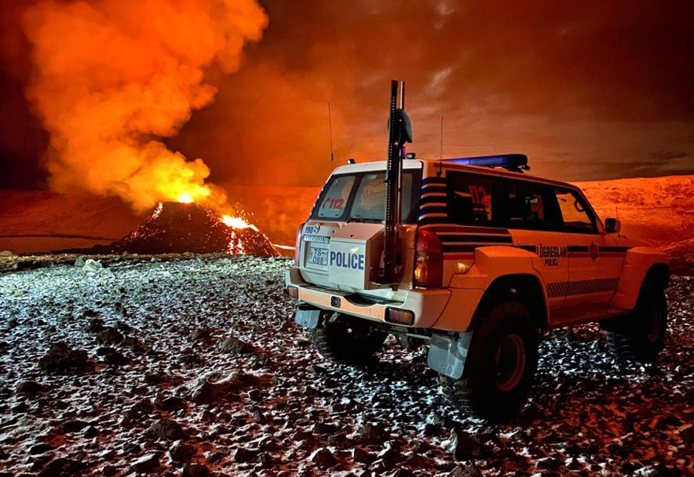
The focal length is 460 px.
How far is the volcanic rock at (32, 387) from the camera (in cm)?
429.7
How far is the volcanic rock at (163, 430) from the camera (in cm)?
351.0
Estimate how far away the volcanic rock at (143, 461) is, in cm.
309.6
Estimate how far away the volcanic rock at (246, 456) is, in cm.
323.8
